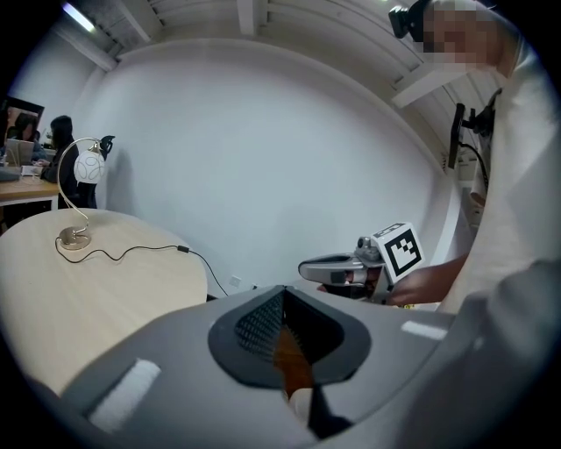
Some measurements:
Question: Who's closer to the camera, the point at x=222, y=279 or the point at x=181, y=187?
Answer: Going with the point at x=181, y=187.

Question: At what distance from the camera does the point at x=240, y=252 appear?
Answer: Roughly 1055 mm.

Question: I want the one farther from the camera, the point at x=189, y=174 or the point at x=386, y=263.
Answer: The point at x=189, y=174, it's more distant.

Question: How far into the scene is the point at x=397, y=160, counting from the camera?
Answer: 1078 mm.

Question: Checking: how far is the point at x=341, y=147 from my camera right now?
Answer: 1007 mm from the camera.

Question: Can you measure the point at x=240, y=252 to the point at x=181, y=187?
Answer: Roughly 740 mm in a straight line.

